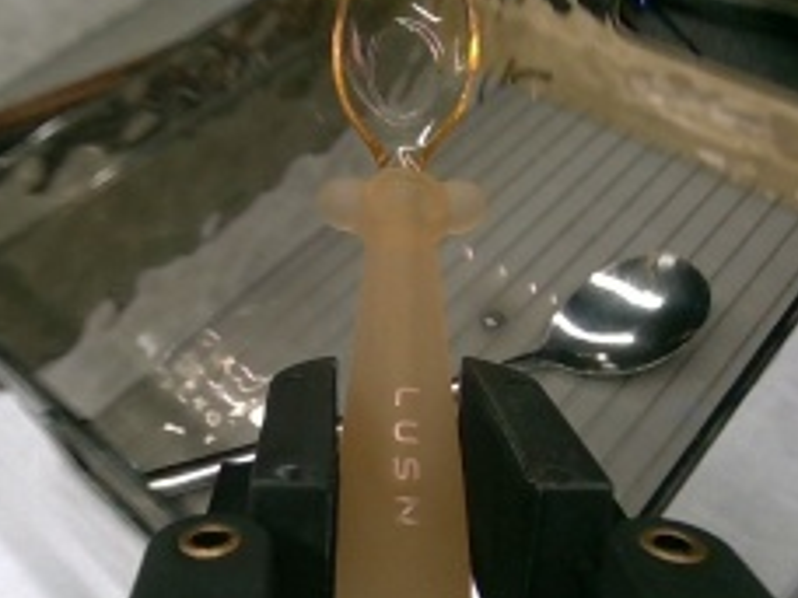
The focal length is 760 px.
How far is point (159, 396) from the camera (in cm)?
24.8
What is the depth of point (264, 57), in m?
0.256
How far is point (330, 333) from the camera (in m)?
0.256
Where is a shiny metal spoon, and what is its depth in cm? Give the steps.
Position in the image: (624, 316)
Edge pixels: (574, 372), (685, 261)
Size in pixels = √((685 - 574)² + (372 - 261)²) = 157 px
Actual size ≈ 4.8 cm
Distance from the camera = focal length × actual size / size in pixels = 760 × 4.8 / 157 = 23.2 cm
